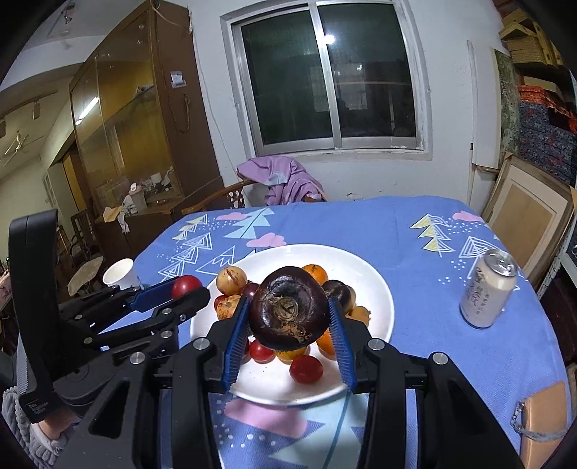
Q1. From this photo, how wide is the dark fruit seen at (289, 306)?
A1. 1.6 inches

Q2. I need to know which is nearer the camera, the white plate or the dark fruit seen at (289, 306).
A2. The dark fruit

